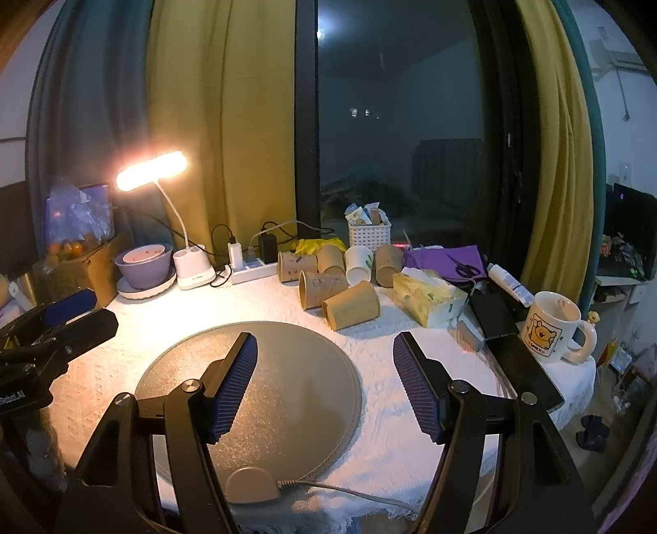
**Find the depth of the spot at x=271, y=463.**
Looks like 7.7 inches.

**The spot at x=313, y=63 — depth?**
21.8 inches from the camera.

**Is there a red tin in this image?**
no

**Locate the shared round mat with one point.**
x=263, y=394

